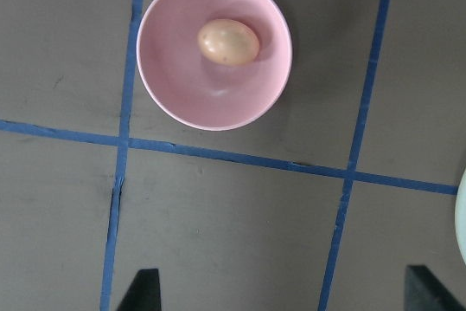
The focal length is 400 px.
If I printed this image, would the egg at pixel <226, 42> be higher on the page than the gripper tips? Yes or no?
yes
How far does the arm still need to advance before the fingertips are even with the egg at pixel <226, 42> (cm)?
21.4
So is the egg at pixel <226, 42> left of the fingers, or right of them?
left
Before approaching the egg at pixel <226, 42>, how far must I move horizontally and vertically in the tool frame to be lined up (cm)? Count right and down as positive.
-3.1, -11.7
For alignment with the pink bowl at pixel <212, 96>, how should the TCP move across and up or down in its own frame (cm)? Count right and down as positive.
-4.8, -6.7
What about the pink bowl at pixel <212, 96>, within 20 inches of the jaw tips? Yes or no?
yes
